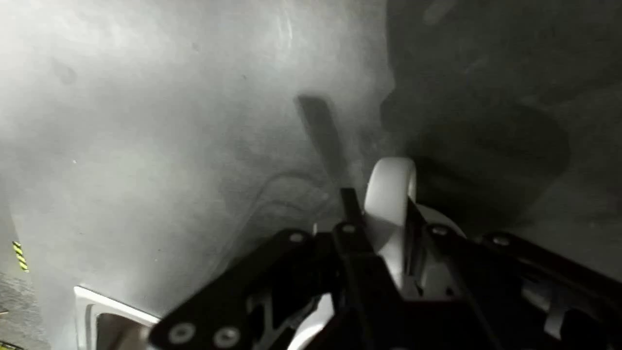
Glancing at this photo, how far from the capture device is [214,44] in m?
0.18

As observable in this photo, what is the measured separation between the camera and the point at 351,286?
9.0 centimetres

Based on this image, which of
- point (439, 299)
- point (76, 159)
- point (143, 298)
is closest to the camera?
point (439, 299)

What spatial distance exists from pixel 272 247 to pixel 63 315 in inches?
23.53

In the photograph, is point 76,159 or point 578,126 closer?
point 578,126

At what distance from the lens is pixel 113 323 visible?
2.074ft

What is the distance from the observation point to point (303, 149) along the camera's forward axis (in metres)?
0.22

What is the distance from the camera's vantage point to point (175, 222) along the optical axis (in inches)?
12.10

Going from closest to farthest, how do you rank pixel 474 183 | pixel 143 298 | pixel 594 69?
pixel 594 69
pixel 474 183
pixel 143 298

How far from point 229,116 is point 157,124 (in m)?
0.05

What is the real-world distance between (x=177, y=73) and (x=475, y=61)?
15.6 centimetres

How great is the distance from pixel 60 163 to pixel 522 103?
0.32 m

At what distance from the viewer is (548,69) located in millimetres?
160

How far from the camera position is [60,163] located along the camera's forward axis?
0.926ft

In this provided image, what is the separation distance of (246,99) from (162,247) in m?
0.21

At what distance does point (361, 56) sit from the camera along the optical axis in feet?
0.57

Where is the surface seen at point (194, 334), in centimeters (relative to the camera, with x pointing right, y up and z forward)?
(-2.6, -3.6, 7.9)

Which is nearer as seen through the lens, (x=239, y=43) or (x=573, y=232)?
(x=239, y=43)

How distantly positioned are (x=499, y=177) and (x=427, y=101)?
6.6 cm

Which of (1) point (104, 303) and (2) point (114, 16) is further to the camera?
(1) point (104, 303)

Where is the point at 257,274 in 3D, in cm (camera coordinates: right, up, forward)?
(-1.5, -2.8, 10.0)

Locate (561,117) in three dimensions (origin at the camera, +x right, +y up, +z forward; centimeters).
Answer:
(12.1, 2.8, 17.3)

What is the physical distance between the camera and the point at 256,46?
0.594 feet
